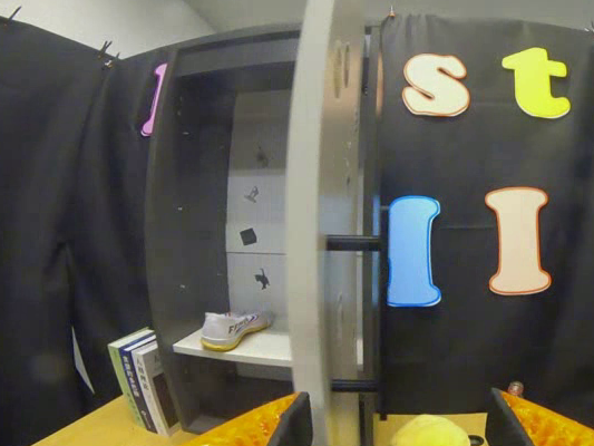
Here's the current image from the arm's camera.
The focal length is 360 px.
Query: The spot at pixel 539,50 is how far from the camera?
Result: 66.7 cm, roughly.
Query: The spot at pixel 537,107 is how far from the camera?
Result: 66.5 cm, roughly.
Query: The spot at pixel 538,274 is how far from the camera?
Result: 63.5 cm, roughly.
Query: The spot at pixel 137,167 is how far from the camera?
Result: 95.4 cm, roughly.
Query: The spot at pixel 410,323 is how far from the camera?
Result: 70.1 cm, roughly.
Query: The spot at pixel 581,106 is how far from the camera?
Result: 62.6 cm, roughly.
